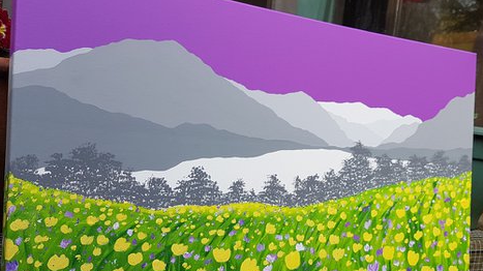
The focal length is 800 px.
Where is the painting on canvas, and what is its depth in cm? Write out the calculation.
Position in the image: (217, 186)
Endpoints: (6, 190), (470, 186)
Apparent size = √((470 − 6)² + (190 − 186)²) = 464 px
Real size ≈ 69.9 cm
Distance from the camera = focal length × real size ÷ apparent size = 800 × 69.9 ÷ 464 = 120.5 cm
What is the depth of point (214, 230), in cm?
121.8
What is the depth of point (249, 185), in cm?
125.0
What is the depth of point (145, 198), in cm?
116.9
